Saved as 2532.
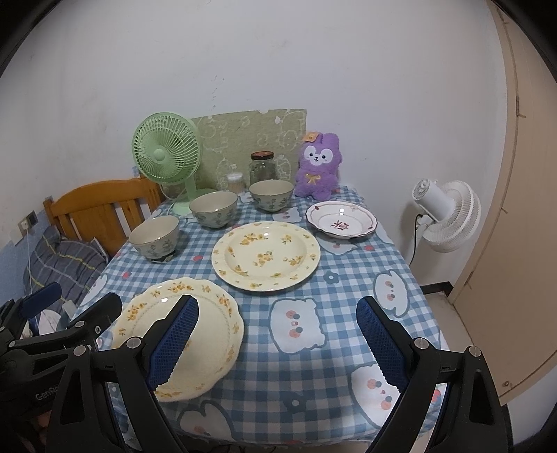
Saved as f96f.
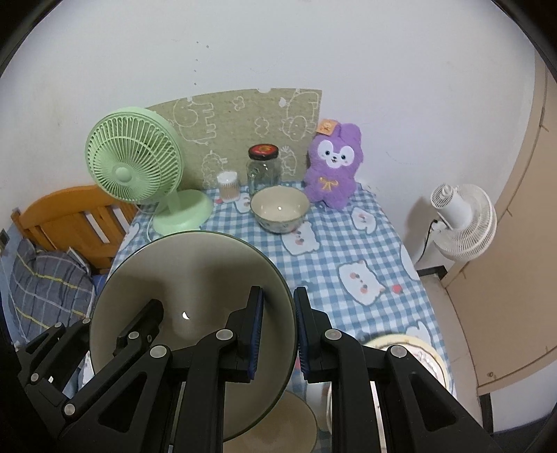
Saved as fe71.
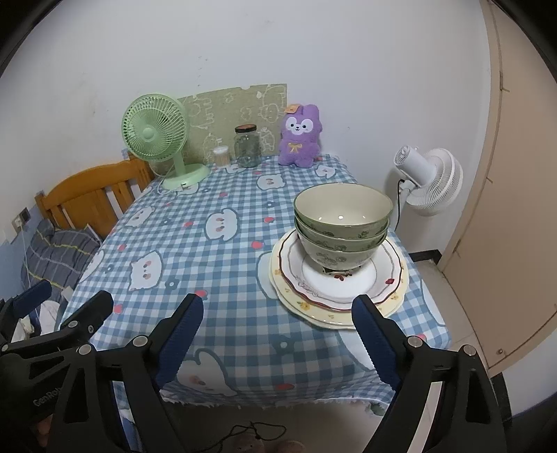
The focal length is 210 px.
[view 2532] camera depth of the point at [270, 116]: 621 mm
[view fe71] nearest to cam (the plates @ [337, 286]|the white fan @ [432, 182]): the plates
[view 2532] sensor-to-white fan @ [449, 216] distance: 572 mm
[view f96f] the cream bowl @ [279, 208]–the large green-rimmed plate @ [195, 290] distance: 368 mm
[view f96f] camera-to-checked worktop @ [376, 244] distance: 458 mm
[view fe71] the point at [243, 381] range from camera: 216 mm
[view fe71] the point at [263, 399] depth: 265 mm
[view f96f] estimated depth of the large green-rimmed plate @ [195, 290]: 147 mm
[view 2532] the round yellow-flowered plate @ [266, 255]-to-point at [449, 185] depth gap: 185 mm
